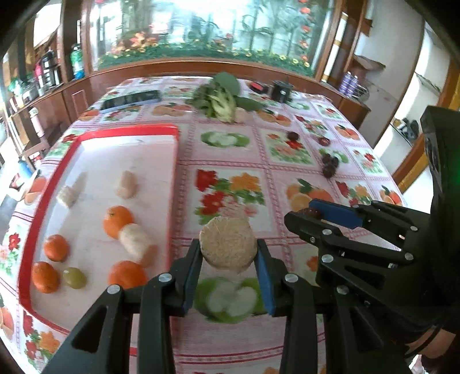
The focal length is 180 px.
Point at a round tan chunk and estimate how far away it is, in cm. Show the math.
Position in the image: (227, 240)
Edges: (200, 243), (256, 246)
Size in pixels = sqrt((256 - 200)^2 + (246 - 243)^2) = 56 px
True size: about 3.3 cm
Distance from the camera = focal length * true size / size in pixels = 180 * 3.3 / 56 = 10.6 cm
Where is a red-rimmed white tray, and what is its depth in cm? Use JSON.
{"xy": [96, 158], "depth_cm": 23.0}
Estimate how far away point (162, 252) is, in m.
0.167
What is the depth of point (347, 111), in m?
1.128
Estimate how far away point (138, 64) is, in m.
0.825
